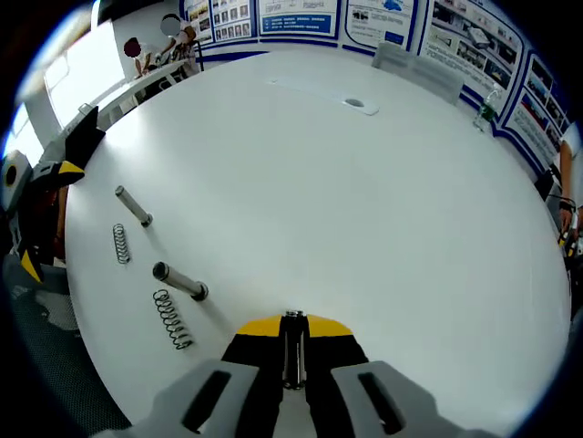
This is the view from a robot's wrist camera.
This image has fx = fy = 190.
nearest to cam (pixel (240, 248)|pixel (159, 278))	pixel (159, 278)
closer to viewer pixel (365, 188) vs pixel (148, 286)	pixel (148, 286)
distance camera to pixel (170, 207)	18 centimetres
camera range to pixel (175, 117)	31 centimetres
